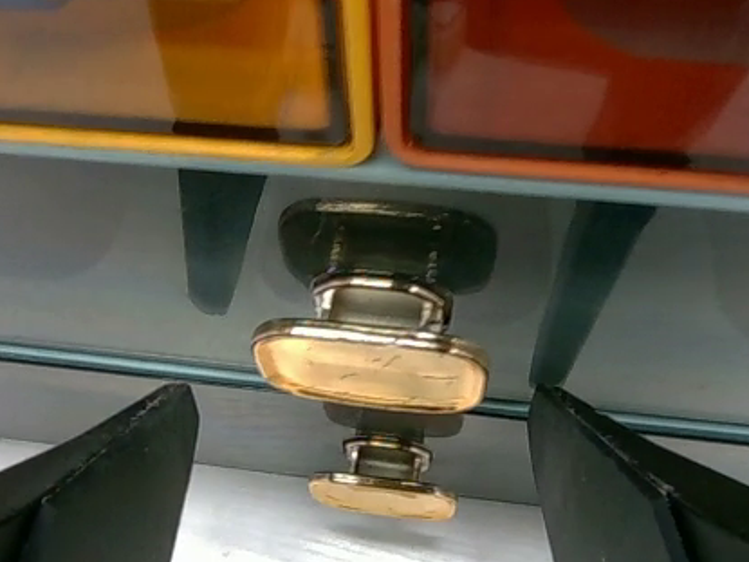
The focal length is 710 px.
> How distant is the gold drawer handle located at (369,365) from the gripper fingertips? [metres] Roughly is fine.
0.03
